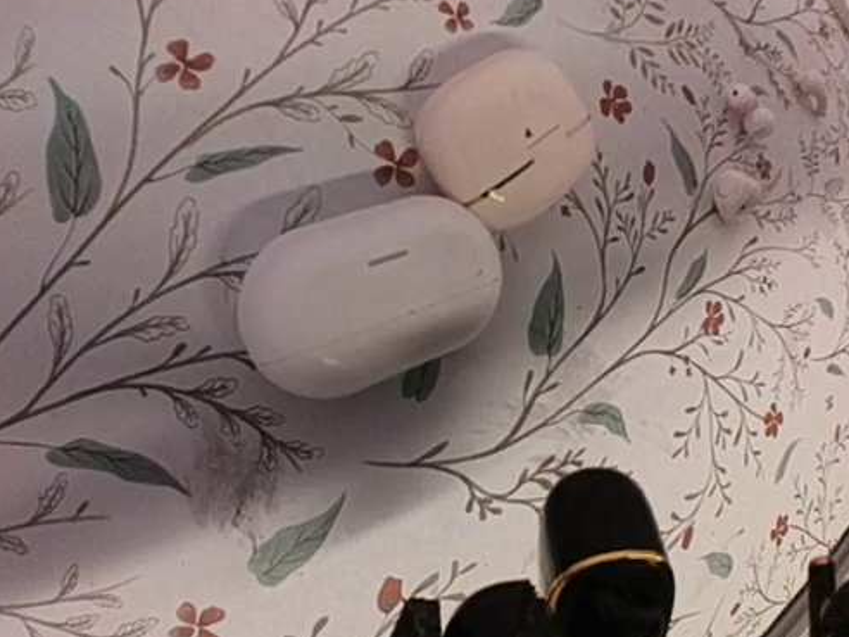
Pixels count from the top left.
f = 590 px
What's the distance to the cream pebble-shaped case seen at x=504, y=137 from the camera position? 14.5 cm
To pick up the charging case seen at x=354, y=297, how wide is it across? 3.8 cm
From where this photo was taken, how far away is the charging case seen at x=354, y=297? 12.4 cm
